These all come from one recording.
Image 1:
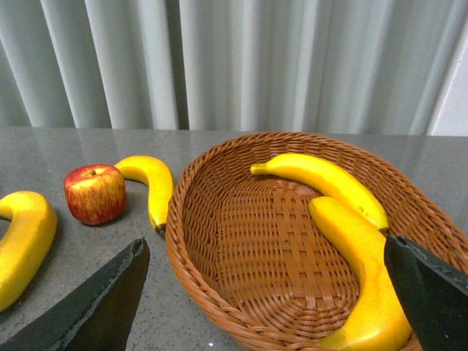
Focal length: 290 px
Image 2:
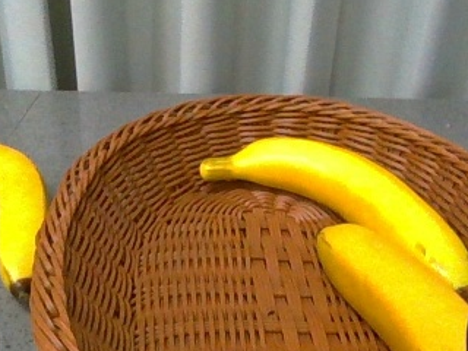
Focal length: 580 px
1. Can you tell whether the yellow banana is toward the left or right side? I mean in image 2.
right
